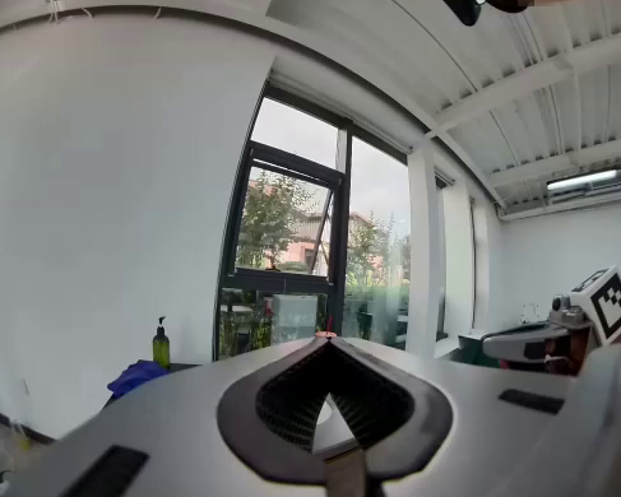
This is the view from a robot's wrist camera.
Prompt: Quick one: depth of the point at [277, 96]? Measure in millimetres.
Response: 1308mm.

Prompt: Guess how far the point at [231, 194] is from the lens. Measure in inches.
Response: 33.6in.

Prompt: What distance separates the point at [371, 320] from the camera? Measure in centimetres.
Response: 164.3cm.

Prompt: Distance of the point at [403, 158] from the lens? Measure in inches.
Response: 75.5in.

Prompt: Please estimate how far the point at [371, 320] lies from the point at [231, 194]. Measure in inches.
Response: 59.9in.

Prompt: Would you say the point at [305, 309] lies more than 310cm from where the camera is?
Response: Nope.

